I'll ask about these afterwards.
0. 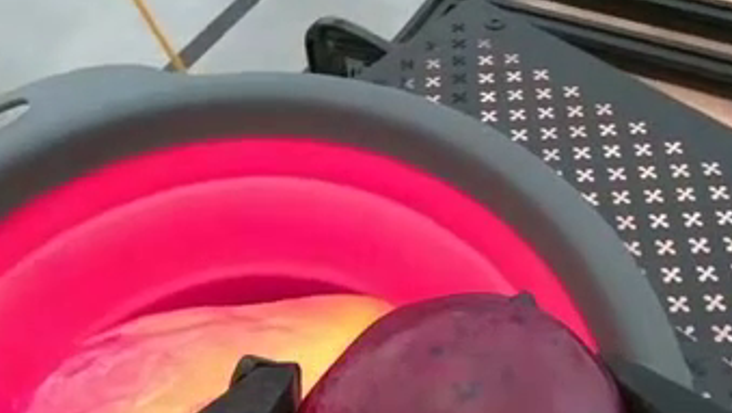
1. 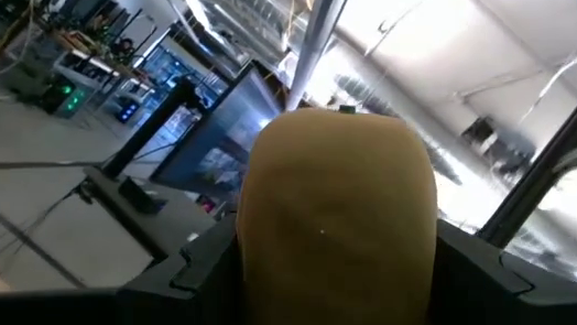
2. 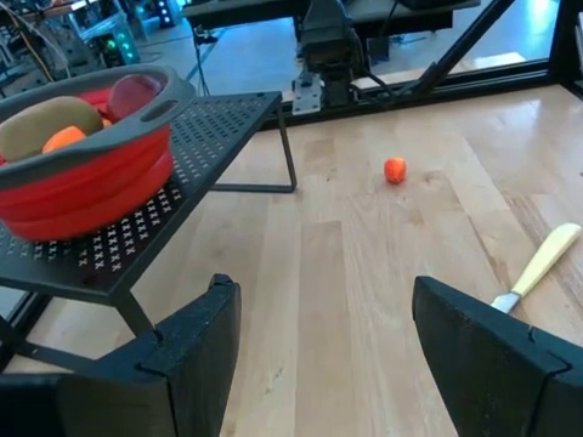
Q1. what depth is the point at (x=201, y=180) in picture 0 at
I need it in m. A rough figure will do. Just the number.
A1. 0.20

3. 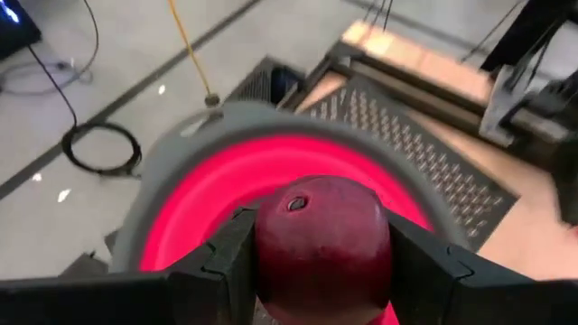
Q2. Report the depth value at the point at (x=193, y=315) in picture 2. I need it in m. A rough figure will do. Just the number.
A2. 0.08

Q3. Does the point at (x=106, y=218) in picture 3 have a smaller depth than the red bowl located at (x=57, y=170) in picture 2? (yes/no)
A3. no

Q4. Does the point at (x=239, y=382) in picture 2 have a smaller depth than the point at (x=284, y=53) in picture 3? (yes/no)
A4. yes

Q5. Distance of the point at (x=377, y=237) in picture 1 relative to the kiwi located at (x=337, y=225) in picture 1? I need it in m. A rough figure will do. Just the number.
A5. 0.01

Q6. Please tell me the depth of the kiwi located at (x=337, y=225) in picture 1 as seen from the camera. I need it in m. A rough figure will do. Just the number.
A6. 0.08

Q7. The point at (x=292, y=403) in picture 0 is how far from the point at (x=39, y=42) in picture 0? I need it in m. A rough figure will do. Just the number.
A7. 2.44

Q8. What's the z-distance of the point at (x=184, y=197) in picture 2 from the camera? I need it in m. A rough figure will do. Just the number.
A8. 0.32

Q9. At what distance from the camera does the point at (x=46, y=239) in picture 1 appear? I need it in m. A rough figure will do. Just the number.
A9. 2.44

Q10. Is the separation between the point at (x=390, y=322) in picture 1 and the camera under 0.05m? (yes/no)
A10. no

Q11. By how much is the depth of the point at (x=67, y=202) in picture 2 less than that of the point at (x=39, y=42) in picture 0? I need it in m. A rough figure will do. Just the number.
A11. 1.99

